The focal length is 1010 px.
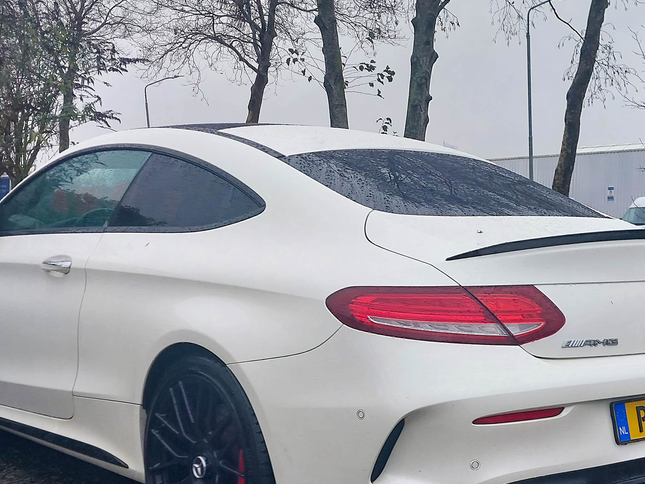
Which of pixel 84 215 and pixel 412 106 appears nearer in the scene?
pixel 84 215

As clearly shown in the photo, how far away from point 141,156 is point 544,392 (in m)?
2.09

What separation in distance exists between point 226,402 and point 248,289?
1.21 feet

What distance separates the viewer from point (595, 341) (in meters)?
2.99

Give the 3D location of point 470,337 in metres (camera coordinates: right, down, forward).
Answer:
(0.42, 0.27, 2.83)

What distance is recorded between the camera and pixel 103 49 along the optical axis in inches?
660

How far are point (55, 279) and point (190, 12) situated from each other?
68.9 ft

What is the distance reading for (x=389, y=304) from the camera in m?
2.88

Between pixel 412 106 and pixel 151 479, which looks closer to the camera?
pixel 151 479

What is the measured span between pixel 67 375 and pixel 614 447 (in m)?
2.21

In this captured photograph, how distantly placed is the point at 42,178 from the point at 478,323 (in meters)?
2.70

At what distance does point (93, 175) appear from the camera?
175 inches

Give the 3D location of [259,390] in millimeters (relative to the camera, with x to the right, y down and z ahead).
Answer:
(-193, 456, 3100)

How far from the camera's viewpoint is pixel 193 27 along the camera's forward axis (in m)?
24.1

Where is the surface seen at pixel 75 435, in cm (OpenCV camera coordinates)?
(-98, 77, 405)

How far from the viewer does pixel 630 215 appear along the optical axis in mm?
25245

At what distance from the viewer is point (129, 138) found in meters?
4.40

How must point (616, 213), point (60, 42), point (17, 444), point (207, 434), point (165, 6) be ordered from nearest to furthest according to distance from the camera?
point (207, 434) → point (17, 444) → point (60, 42) → point (165, 6) → point (616, 213)

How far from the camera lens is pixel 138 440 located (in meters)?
3.68

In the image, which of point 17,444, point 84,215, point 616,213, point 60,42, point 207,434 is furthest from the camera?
point 616,213

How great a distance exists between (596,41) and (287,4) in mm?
10268

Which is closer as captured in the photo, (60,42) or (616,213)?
(60,42)

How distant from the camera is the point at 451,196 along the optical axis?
353 cm
